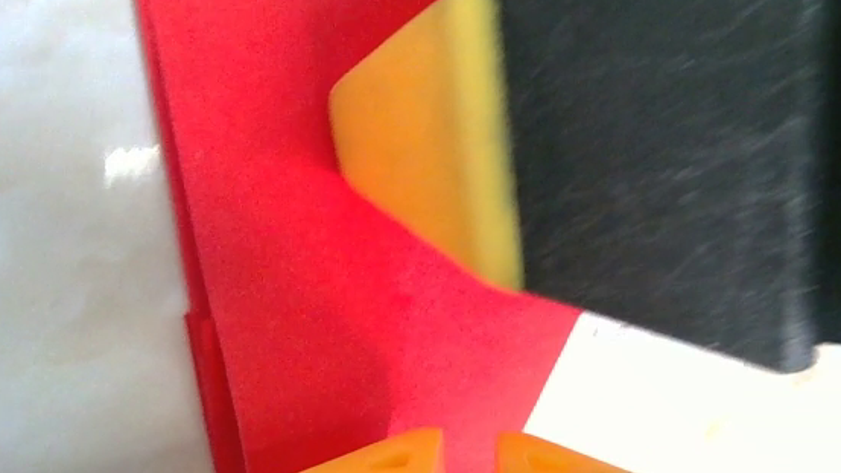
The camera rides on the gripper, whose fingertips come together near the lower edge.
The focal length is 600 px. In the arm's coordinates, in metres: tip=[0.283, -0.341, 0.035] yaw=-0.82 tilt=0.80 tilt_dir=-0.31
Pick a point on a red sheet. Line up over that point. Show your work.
Red sheet: pixel (339, 335)
Where the gripper would land: (401, 422)
Gap right in the image ≈ -0.012 m
Gap up in the image ≈ 0.018 m
Image right, in the arm's axes = (cos(yaw), sin(yaw)) = (cos(-0.82), sin(-0.82)) = (0.682, -0.731)
Image up, in the arm's axes = (-sin(yaw), cos(yaw)) = (0.731, 0.682)
Move = gap right · image right + gap up · image up = -0.012 · (0.682, -0.731) + 0.018 · (0.731, 0.682) = (0.005, 0.021) m
Goal = tip + move = (0.283, -0.341) + (0.005, 0.021) = (0.288, -0.320) m
Length of the move = √(0.005² + 0.021²) = 0.022 m
Lined up before the move (within 0.02 m)? 0.022 ≥ 0.02, so no
